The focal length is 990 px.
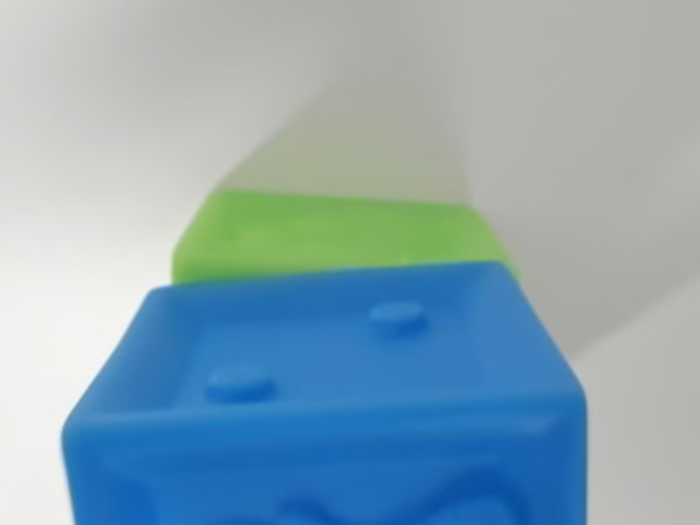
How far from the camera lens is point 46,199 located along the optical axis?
0.199 m

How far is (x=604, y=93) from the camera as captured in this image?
19.5 centimetres

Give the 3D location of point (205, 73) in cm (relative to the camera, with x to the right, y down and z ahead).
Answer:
(-2.8, -3.6, 19.4)

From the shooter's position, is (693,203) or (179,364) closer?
(179,364)

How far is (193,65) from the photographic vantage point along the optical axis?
0.634 feet

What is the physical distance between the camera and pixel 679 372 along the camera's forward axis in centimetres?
20.9

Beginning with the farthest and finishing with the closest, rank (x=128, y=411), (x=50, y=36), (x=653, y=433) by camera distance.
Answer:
1. (x=653, y=433)
2. (x=50, y=36)
3. (x=128, y=411)

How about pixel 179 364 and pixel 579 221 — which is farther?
pixel 579 221

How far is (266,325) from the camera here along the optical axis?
0.132 meters

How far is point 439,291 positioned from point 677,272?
82mm

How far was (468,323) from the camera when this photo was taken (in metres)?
0.128

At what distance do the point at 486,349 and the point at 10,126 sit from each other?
0.119 m

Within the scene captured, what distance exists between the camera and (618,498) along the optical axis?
0.710 feet

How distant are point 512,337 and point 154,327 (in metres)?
0.047

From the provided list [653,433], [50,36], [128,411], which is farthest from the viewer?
[653,433]

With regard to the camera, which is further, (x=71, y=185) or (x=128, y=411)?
(x=71, y=185)

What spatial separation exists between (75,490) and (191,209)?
0.105m

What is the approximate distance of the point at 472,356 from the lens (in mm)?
116

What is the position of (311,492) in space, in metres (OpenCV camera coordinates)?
(-0.004, 0.025, 0.106)

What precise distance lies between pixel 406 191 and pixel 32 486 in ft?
0.340

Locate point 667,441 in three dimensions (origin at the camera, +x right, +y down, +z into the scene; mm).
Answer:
(68, 38, 213)

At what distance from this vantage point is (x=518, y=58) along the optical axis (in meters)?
0.193
